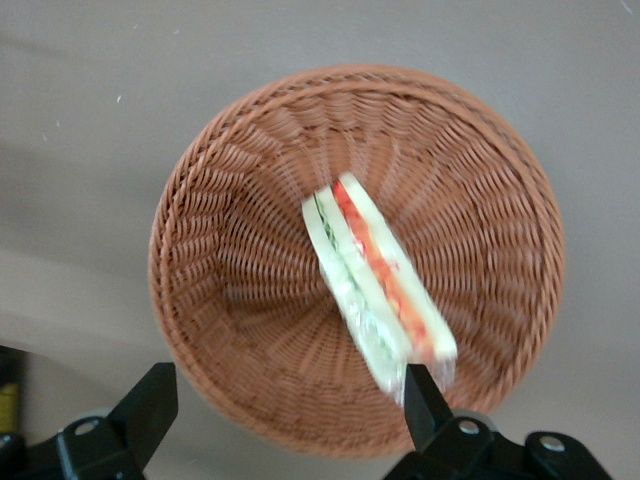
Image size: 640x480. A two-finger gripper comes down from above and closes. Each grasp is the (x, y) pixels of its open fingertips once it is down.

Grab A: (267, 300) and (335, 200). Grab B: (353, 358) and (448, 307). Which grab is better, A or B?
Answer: B

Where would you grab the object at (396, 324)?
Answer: [[351, 357], [447, 298]]

